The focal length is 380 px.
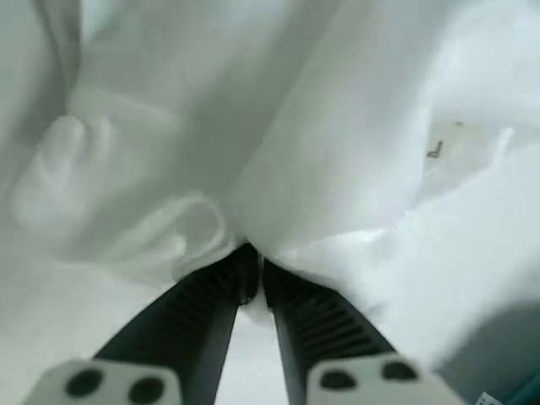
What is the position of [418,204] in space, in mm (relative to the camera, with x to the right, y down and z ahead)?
(59, 1, 160)

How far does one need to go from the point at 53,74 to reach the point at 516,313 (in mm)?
219

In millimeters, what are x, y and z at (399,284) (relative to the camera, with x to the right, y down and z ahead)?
(54, 36, 168)

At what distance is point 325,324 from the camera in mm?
94

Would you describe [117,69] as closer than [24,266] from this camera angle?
Yes

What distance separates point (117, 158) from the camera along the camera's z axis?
4.94 inches

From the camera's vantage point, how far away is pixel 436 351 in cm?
17.8

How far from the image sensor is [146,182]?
130 mm

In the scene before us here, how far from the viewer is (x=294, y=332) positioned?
92mm

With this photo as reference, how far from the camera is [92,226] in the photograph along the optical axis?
12.9 centimetres

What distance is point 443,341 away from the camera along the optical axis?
17.7cm

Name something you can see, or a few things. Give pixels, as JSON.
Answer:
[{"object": "white shirt", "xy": [338, 151]}]

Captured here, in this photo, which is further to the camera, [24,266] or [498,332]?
[498,332]

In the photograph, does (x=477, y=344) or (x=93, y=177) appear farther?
(x=477, y=344)

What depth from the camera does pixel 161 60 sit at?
4.70 inches

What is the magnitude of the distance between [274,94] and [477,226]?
4.29 inches

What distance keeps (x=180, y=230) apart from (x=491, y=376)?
0.17 metres

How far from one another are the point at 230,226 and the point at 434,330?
4.35 inches
